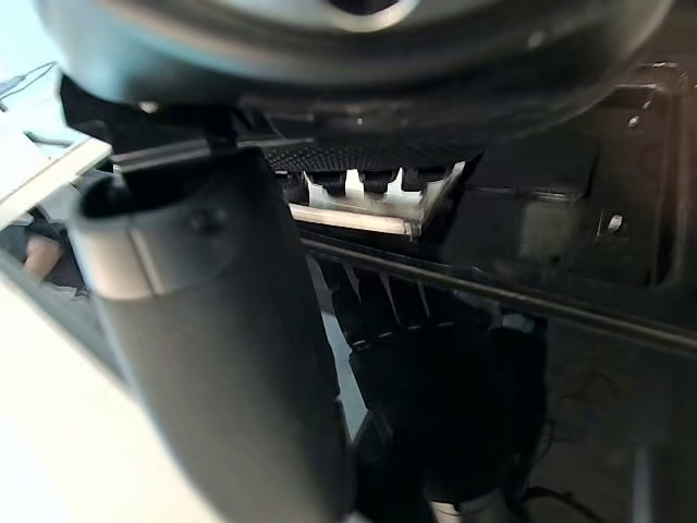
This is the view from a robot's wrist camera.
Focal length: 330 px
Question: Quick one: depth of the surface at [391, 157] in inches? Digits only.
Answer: 2.9

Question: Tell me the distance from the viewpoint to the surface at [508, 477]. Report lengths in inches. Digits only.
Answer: 4.5

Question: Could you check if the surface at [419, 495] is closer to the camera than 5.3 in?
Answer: yes

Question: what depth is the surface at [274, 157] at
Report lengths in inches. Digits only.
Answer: 2.9

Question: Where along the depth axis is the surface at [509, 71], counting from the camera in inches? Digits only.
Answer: 1.8

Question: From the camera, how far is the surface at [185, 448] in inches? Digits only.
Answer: 2.4

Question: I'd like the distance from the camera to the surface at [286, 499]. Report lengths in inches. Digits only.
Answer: 2.7

